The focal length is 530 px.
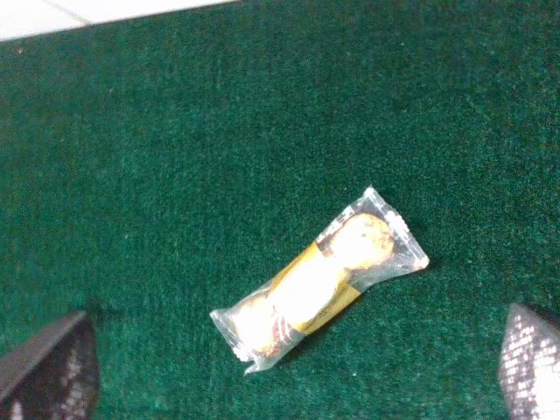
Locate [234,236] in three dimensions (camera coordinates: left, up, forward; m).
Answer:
(0.030, -0.016, 0.367)

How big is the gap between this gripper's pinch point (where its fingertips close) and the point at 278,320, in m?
0.204

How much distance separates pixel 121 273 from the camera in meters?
0.393

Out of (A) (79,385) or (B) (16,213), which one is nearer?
(A) (79,385)

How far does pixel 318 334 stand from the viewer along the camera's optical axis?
345 millimetres

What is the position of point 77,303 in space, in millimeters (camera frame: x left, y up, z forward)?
(152, -68, 403)

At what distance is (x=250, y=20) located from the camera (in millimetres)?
367

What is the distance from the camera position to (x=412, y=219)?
0.329 metres

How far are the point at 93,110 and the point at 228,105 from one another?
0.112 metres

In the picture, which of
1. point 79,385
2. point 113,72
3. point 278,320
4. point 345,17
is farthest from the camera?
point 113,72

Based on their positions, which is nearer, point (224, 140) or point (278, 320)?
point (278, 320)

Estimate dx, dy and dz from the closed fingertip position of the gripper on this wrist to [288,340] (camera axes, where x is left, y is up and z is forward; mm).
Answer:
(-1, -48, 205)

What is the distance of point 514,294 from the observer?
31.1cm

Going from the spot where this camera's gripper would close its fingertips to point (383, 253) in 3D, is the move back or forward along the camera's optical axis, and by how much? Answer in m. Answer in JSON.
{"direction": "forward", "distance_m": 0.191}

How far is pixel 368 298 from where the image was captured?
0.336 m

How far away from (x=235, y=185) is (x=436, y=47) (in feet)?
0.517

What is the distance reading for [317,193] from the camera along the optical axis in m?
0.350

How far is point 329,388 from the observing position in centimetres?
34.2

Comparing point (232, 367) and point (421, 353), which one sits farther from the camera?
point (232, 367)

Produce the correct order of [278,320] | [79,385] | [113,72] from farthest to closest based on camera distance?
[113,72]
[278,320]
[79,385]

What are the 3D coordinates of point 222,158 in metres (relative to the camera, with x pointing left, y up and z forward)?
(0.039, 0.038, 0.371)

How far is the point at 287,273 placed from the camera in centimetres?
32.4

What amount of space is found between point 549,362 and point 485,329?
0.223 meters

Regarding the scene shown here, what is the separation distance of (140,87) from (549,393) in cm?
35.1

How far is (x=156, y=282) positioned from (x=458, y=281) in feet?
0.681

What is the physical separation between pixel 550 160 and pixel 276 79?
0.178m

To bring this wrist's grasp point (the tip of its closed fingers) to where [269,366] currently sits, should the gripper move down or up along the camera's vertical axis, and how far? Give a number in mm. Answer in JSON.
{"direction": "down", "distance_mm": 66}
